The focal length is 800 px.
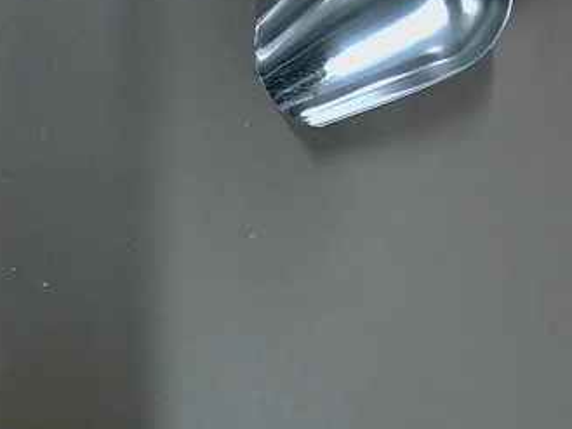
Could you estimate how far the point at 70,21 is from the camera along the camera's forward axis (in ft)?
1.500

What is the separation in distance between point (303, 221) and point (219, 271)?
2.16 inches

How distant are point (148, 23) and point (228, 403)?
220mm

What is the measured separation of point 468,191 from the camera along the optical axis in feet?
1.516

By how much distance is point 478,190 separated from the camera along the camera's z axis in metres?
0.462

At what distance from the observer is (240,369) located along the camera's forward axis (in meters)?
0.459

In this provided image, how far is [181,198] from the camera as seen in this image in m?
0.459

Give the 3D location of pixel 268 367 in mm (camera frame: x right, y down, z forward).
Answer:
(-10, 85, 460)

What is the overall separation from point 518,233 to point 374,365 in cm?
11.1

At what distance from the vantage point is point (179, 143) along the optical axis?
0.459 m

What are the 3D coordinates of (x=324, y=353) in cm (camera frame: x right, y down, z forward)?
(2.1, 7.8, 46.0)

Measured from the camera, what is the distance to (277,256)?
460mm

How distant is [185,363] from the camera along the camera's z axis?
1.505ft

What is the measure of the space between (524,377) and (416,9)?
0.216m

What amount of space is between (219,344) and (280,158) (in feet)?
0.360

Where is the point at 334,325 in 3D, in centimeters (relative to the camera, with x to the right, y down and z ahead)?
(2.7, 6.2, 46.0)

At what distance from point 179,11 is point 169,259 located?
0.143 metres

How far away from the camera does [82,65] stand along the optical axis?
1.501 feet
